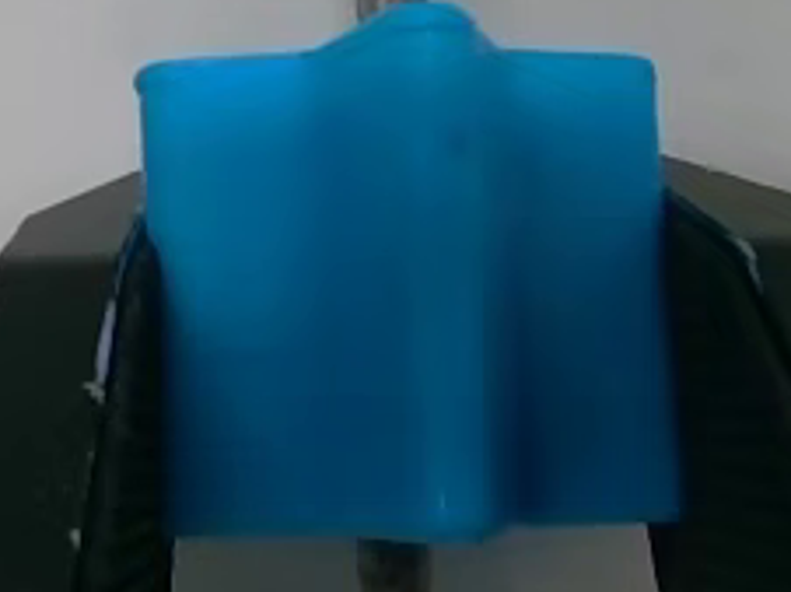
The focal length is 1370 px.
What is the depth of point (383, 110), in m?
0.078
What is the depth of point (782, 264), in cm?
7.3
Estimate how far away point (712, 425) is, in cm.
7.5
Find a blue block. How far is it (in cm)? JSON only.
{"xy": [404, 218], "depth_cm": 7.7}
